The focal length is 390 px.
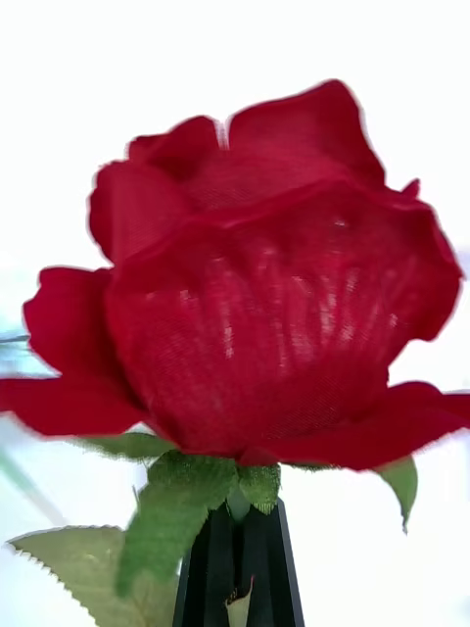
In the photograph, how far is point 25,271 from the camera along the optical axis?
0.27m

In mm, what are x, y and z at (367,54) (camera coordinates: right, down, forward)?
(111, -210, 306)

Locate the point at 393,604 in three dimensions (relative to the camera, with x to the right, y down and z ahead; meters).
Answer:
(0.123, 0.220, 0.288)

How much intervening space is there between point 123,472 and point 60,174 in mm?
218

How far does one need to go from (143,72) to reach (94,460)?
285 millimetres

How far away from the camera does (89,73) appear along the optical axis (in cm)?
27.8

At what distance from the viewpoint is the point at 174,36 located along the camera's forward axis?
0.940ft

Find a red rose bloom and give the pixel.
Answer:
[255,304]

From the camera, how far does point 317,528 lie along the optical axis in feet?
0.93

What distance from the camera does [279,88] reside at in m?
0.30

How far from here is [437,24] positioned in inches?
12.40

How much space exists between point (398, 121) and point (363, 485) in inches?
11.33

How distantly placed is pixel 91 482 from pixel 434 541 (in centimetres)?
26.3

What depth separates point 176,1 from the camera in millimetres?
288

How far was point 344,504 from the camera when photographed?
28.7 cm
